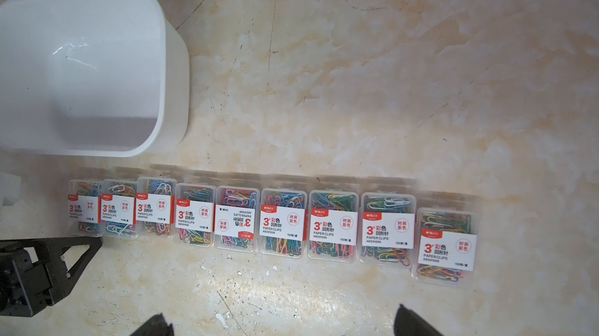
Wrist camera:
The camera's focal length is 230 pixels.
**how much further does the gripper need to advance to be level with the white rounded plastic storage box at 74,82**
Approximately 29.4 cm.

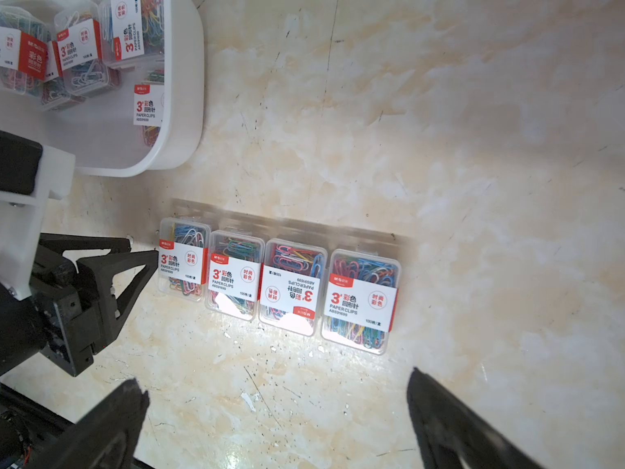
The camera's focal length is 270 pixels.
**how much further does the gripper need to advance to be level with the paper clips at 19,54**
Approximately 23.3 cm.

